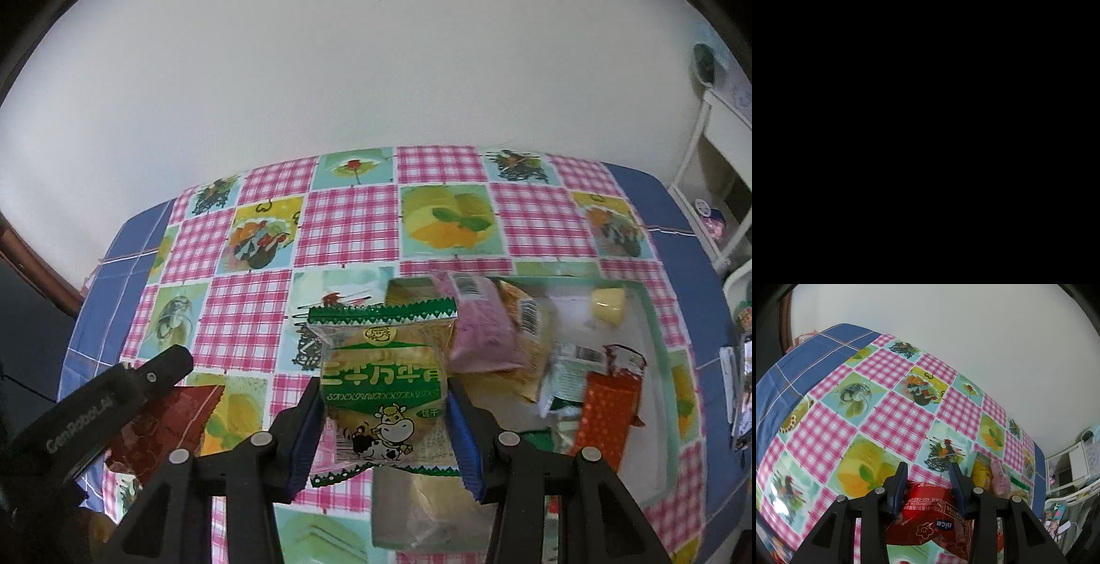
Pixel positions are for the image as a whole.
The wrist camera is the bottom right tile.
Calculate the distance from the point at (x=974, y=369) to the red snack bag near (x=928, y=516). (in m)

0.444 m

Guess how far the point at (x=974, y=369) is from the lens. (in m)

0.390 m

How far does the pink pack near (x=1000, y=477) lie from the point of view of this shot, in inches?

9.3 in

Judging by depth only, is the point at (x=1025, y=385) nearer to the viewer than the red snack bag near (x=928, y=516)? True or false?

false

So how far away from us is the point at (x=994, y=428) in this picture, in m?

0.385 m

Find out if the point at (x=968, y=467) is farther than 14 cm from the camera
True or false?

true

